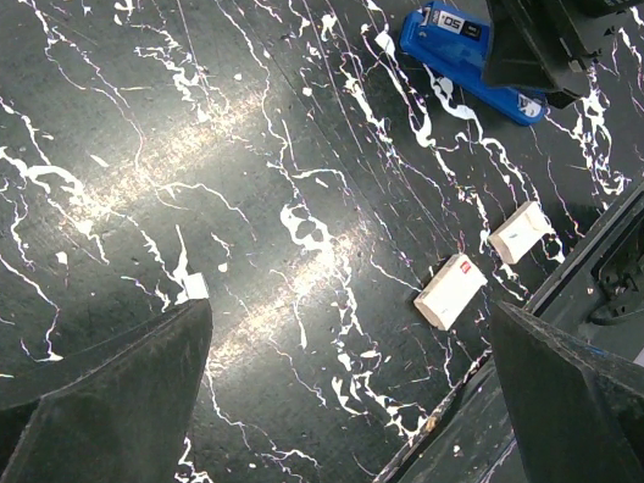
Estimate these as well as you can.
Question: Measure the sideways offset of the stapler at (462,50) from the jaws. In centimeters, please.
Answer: right by 8.3 cm

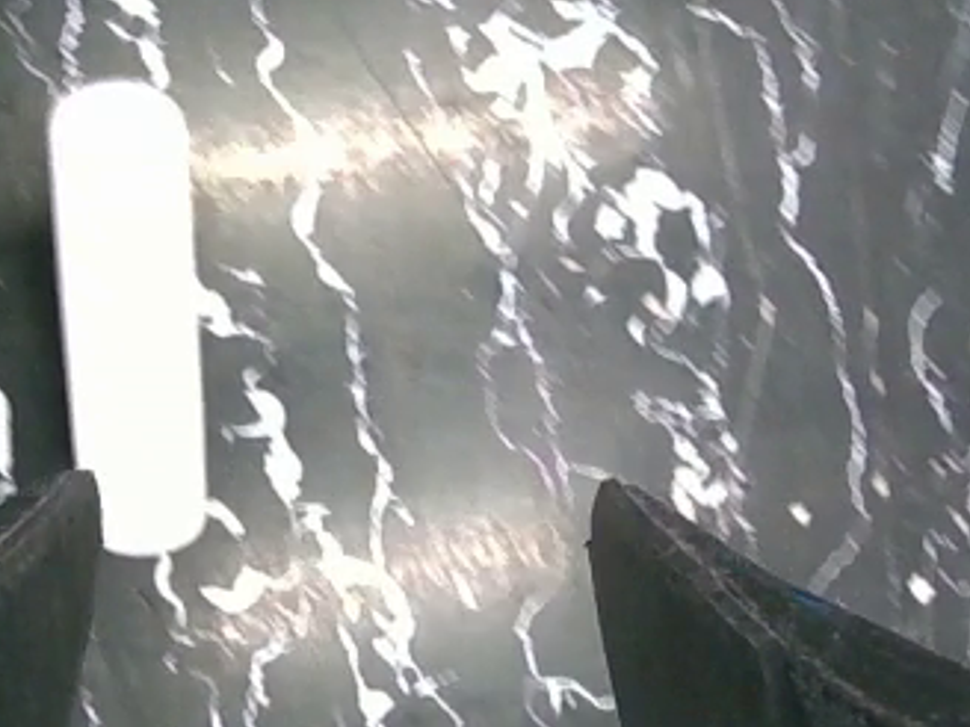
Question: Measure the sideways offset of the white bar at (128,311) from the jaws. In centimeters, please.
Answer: left by 4.7 cm

